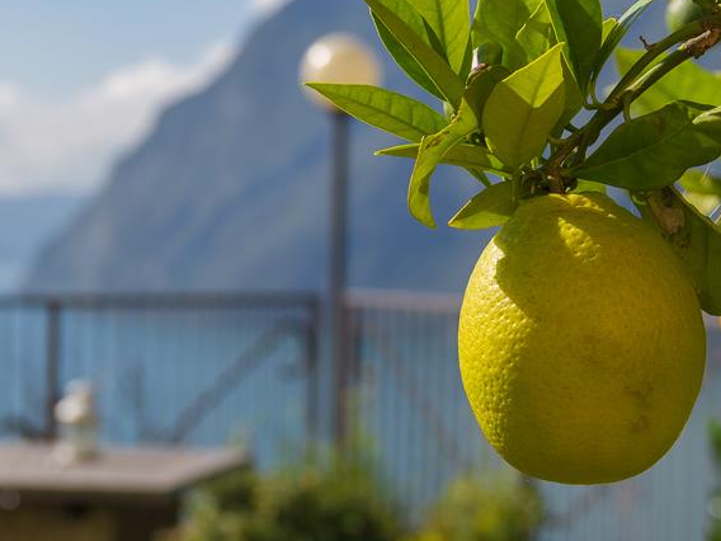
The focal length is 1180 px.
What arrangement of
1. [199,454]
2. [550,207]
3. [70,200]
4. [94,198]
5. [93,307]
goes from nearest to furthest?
[550,207]
[199,454]
[93,307]
[94,198]
[70,200]

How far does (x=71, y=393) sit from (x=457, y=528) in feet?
5.64

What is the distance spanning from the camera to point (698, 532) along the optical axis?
5.72 m

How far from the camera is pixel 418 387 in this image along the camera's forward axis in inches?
258

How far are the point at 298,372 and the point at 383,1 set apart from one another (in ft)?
20.9

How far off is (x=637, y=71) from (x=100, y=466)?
4.22m

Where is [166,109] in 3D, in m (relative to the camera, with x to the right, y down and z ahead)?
(-5.44, -4.53, 33.61)

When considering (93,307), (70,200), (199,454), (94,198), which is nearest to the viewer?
(199,454)

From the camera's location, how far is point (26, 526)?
437 centimetres

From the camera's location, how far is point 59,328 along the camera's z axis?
19.9 ft

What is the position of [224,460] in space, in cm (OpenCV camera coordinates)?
(-52, 72, 454)

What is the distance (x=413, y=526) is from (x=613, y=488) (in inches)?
45.3

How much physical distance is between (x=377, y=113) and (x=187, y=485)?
386 cm

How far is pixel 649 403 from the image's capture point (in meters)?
0.35

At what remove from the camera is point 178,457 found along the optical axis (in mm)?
4562

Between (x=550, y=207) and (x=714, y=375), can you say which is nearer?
(x=550, y=207)

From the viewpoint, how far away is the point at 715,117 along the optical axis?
0.34 metres

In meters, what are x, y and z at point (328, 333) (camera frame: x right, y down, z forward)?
(-0.17, 0.33, 6.19)

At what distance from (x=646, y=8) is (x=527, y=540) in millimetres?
4840

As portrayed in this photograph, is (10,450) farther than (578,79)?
Yes

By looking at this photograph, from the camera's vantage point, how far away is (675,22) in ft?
1.91

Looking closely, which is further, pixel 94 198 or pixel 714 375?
pixel 94 198

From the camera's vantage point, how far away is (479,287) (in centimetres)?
37
